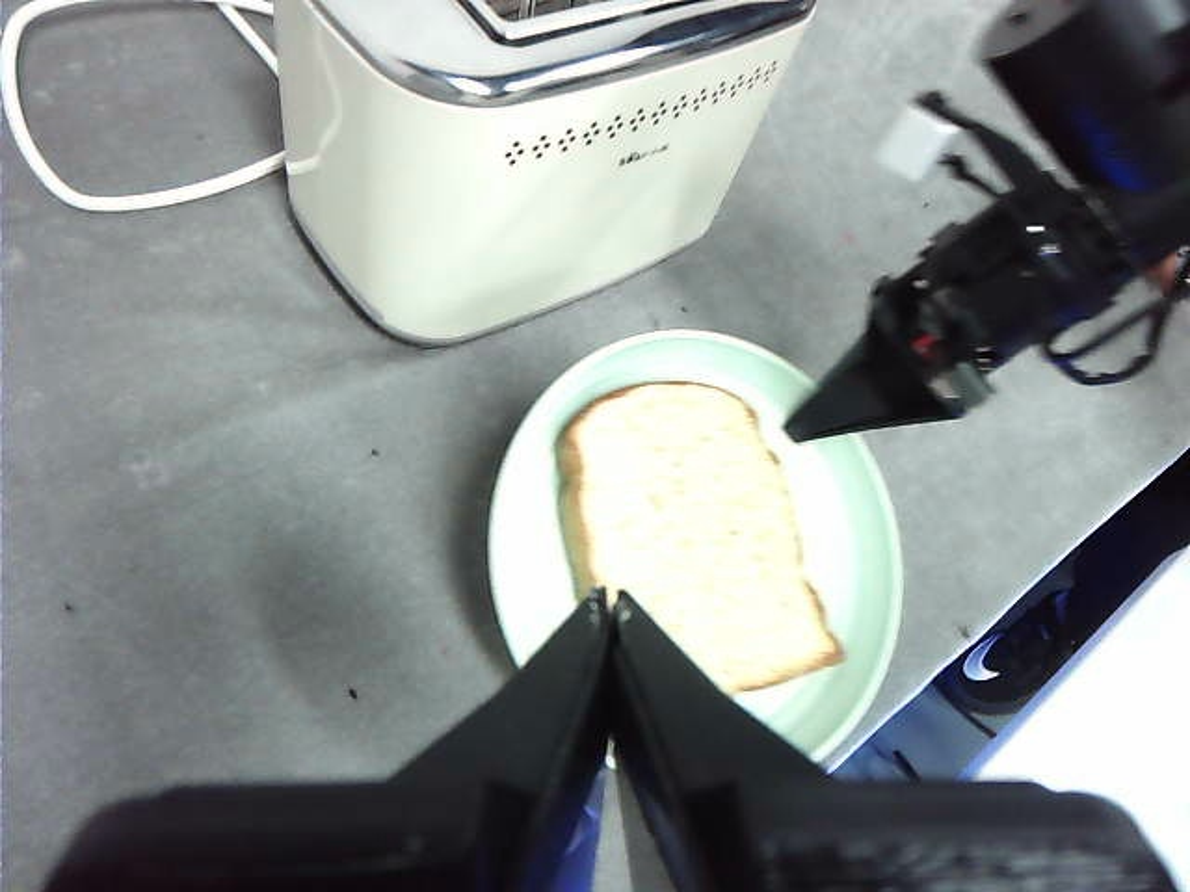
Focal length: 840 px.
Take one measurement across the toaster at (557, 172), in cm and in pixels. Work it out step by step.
Physical size ≈ 24.9 cm
Edge pixels: (287, 172), (737, 172)
Size in pixels = 737 − 287 = 450 px
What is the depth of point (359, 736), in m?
0.365
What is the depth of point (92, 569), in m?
0.373
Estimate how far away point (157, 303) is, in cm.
44.8
